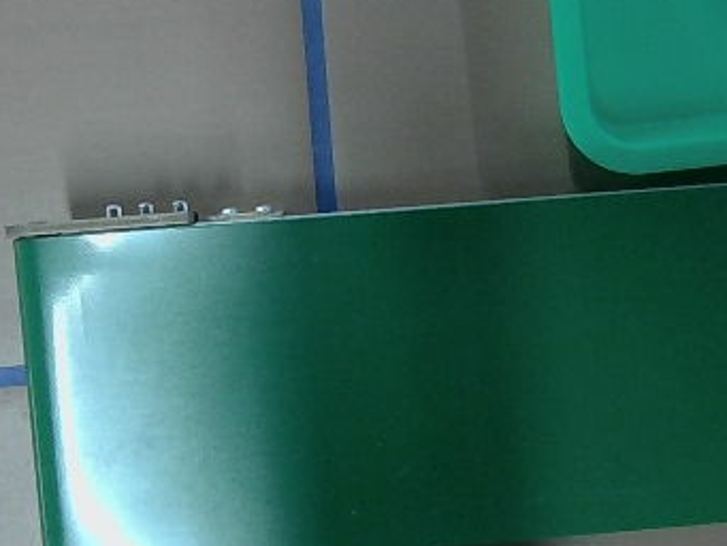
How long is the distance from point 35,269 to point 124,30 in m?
0.137

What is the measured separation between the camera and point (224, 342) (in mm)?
425

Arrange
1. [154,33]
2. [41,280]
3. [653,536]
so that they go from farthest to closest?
[653,536]
[154,33]
[41,280]

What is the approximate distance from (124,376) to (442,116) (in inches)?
7.97

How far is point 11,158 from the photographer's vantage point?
0.484 m

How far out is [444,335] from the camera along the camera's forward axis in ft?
1.414

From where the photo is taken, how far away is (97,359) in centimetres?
42.2

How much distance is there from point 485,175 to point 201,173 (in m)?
0.143

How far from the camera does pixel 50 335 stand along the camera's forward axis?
0.420 metres

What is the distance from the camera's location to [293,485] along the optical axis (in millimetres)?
431

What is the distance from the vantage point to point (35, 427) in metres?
0.426

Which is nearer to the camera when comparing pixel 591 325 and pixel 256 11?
pixel 591 325

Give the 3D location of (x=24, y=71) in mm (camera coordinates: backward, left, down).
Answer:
(-481, 168, -100)

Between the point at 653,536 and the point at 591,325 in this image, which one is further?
the point at 653,536

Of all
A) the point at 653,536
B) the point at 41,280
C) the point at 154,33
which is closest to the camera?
the point at 41,280

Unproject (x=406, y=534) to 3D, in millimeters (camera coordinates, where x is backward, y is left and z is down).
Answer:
(-436, -19, 115)

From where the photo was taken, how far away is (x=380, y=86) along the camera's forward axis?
0.493m

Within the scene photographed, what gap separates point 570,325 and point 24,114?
28.2 cm

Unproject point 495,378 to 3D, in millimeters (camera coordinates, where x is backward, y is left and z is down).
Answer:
(-434, -58, 46)

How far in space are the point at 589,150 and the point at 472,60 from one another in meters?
0.075

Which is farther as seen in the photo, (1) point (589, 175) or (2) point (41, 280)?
(1) point (589, 175)

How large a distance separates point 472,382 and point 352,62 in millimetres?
172

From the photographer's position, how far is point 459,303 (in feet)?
1.412
